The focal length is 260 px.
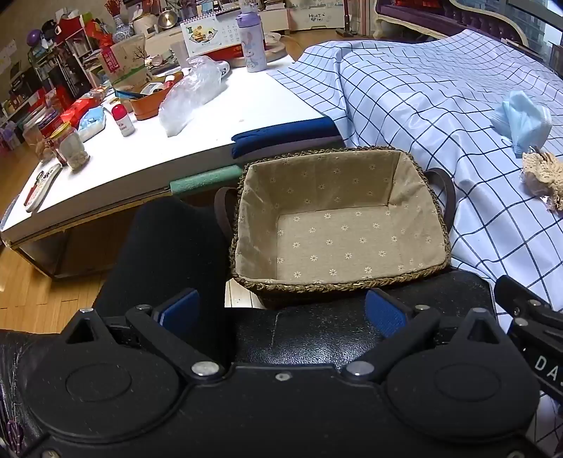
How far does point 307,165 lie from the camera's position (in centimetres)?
34.4

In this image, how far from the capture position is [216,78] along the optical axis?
57.0 centimetres

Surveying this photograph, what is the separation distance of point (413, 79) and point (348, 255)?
326mm

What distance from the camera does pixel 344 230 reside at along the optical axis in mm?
364

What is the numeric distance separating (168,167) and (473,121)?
19.86 inches

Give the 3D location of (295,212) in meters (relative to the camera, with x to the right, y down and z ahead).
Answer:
(0.016, -0.026, 0.393)

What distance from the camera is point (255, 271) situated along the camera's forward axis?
0.935 ft

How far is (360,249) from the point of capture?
342mm

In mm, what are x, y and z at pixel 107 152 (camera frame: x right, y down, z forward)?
(-425, -185, 507)

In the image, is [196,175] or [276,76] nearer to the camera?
[196,175]

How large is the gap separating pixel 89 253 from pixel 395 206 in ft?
2.818

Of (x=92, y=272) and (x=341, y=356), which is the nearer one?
(x=341, y=356)

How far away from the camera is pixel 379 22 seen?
1.663 meters

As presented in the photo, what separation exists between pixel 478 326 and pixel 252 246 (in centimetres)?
25.0

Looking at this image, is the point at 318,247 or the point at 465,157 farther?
the point at 318,247

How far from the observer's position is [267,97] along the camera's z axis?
53.6cm

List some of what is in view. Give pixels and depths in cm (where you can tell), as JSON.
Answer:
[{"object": "purple bottle", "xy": [252, 39], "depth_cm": 58.0}, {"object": "white table", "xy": [148, 155], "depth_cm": 45.9}, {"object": "woven basket", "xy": [415, 262]}, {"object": "plastic bag", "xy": [190, 95], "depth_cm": 52.8}]

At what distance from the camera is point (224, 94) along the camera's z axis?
580mm
